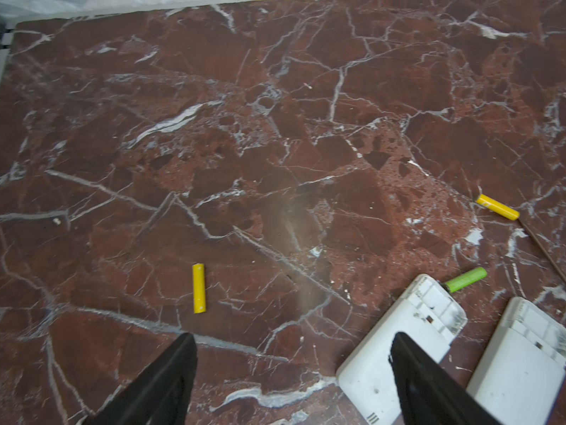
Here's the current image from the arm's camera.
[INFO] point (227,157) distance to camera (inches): 11
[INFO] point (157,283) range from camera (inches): 10
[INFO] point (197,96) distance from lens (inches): 12
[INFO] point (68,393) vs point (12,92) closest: point (68,393)
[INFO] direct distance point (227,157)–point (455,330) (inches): 11
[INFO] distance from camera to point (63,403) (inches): 9
